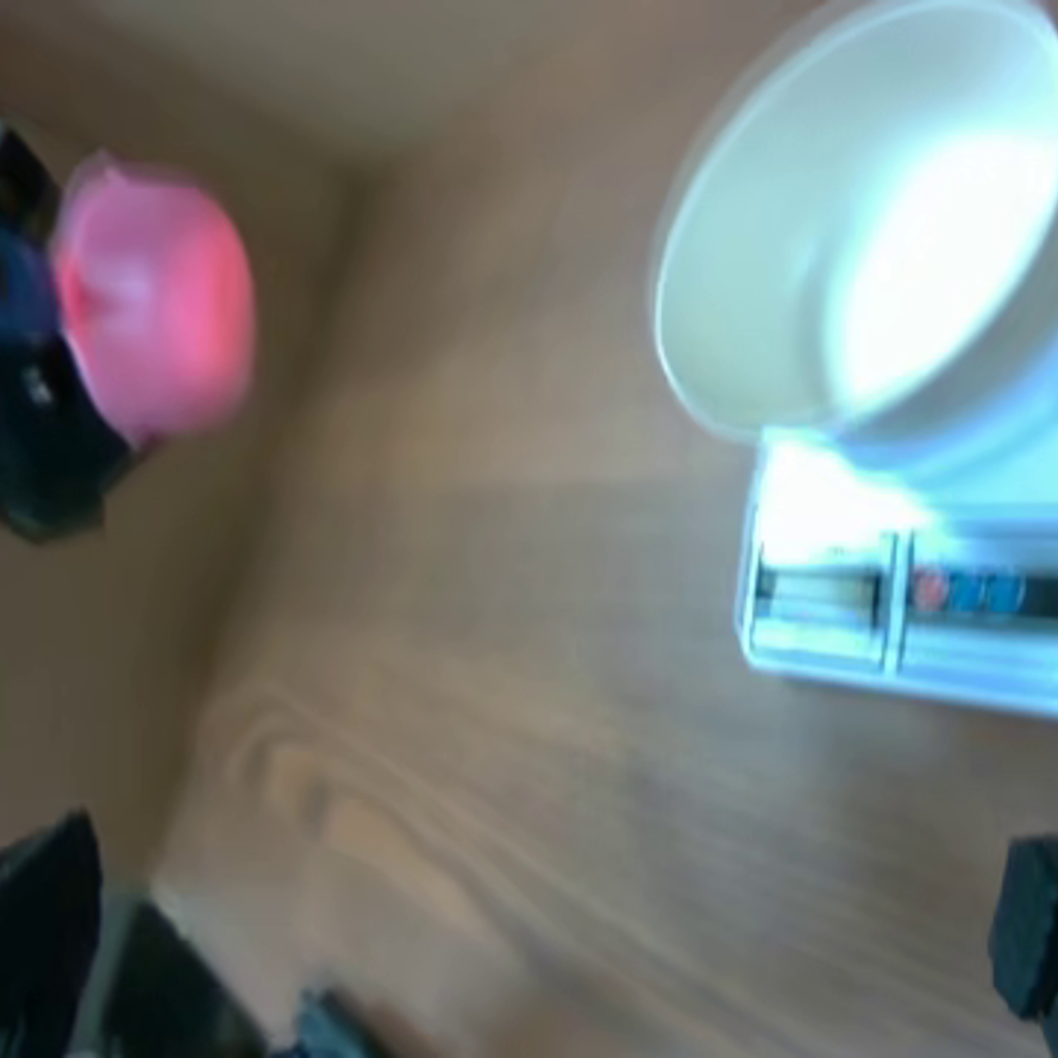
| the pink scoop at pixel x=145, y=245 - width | 52mm. |
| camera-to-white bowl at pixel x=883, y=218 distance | 387mm. |
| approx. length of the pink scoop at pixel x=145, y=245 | 76mm. |
